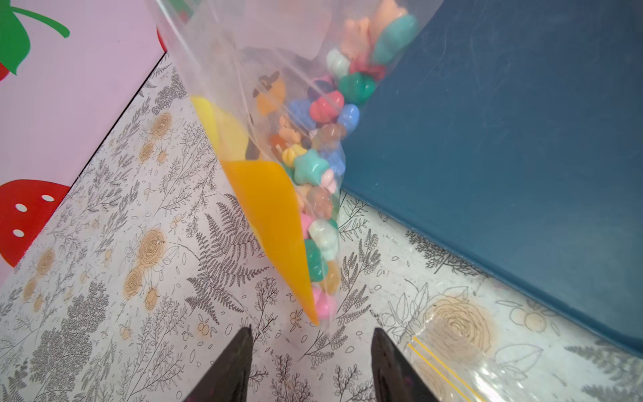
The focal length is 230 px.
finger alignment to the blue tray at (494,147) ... Right: 12.8 cm, then up: 5.2 cm
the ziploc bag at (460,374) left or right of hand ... Right
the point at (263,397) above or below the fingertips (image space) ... Below
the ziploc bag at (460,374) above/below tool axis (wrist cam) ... Down: 6.1 cm
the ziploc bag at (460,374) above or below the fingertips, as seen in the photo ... Below
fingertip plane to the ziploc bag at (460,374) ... 1.8 cm
